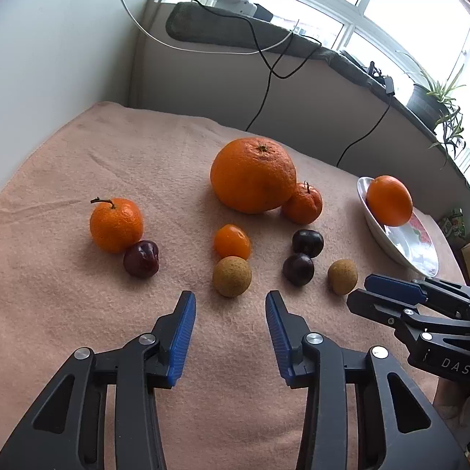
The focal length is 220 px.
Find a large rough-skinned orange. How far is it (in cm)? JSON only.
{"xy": [252, 172], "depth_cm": 16.3}
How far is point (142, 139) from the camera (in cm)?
21.9
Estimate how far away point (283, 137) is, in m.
0.438
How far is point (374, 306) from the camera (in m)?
0.124
